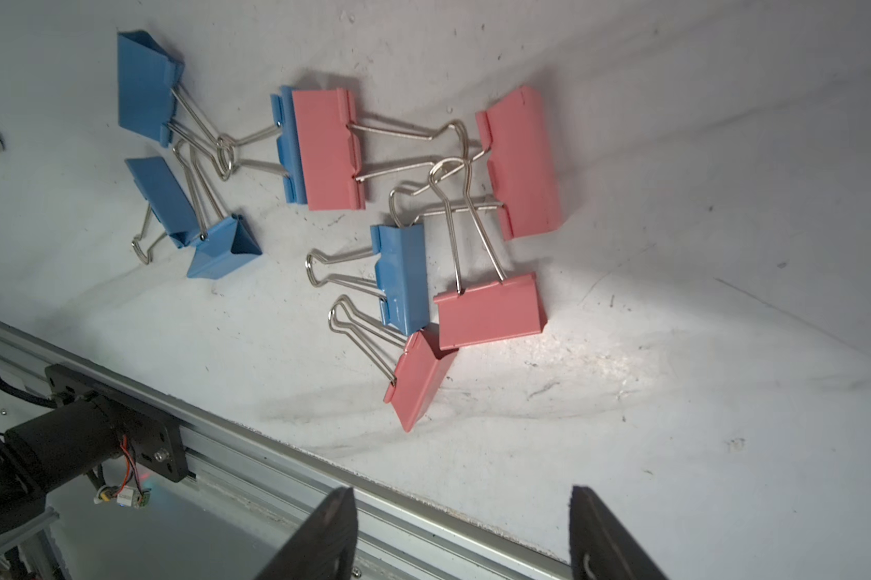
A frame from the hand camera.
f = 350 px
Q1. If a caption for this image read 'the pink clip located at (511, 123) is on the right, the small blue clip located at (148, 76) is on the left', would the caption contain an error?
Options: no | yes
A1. no

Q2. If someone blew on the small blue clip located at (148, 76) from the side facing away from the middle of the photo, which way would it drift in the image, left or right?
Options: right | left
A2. right

